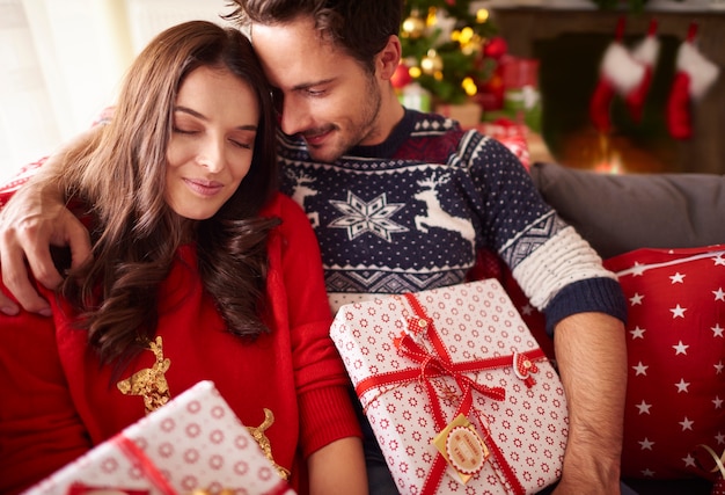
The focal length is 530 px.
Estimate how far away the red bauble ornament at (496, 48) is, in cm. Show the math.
Endpoints: (483, 48), (507, 48)
Real size ≈ 12.7 cm
Apparent size = 507 - 483 = 24 px
Depth = focal length · real size / apparent size = 530 · 12.7 / 24 = 280.5 cm
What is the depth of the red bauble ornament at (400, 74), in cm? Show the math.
Endpoints: (400, 63), (400, 89)
Real size ≈ 11.8 cm
Apparent size = 89 - 63 = 26 px
Depth = focal length · real size / apparent size = 530 · 11.8 / 26 = 240.5 cm
